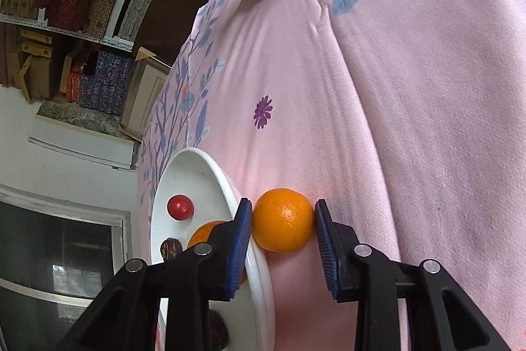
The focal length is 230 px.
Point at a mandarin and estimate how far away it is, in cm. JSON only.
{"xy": [283, 219], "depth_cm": 11.2}
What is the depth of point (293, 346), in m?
0.12
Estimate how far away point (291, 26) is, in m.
0.18
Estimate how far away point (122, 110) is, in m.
1.25
